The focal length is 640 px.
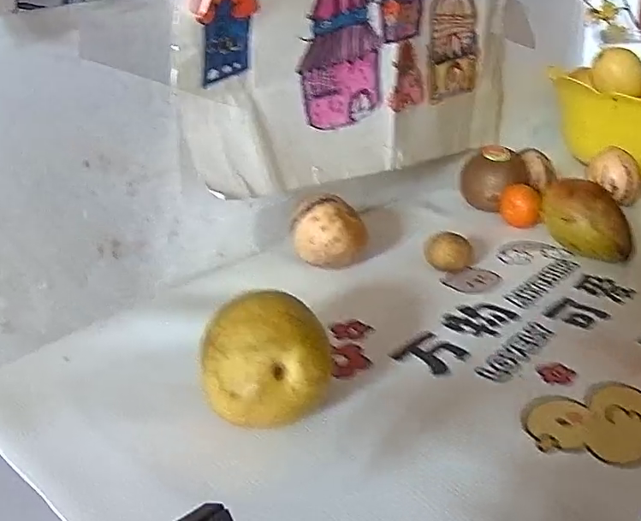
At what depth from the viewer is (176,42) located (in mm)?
347

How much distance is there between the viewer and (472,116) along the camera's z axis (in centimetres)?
58.2

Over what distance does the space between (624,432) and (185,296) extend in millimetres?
253

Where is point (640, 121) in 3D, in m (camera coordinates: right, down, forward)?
(0.299, -0.143, 0.545)

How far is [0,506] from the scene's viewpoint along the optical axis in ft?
0.774

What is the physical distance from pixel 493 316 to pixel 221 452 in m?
0.176

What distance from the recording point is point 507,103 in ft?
2.075

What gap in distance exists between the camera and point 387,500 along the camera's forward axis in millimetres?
216

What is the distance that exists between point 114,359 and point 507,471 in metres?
0.199

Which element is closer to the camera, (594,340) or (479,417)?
(479,417)

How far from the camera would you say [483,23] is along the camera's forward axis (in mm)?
553

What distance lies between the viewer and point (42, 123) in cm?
30.3

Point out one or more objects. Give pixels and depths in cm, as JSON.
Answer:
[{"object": "yellow pear", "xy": [265, 358], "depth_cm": 22.9}]

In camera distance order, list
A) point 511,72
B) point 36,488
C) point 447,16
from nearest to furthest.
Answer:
point 36,488 → point 447,16 → point 511,72

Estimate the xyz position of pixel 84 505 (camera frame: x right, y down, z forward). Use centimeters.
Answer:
(-9.4, 8.9, 21.8)

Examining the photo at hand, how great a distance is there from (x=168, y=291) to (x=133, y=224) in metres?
0.046

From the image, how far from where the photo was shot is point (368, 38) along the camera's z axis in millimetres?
449

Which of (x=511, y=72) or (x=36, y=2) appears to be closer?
(x=36, y=2)
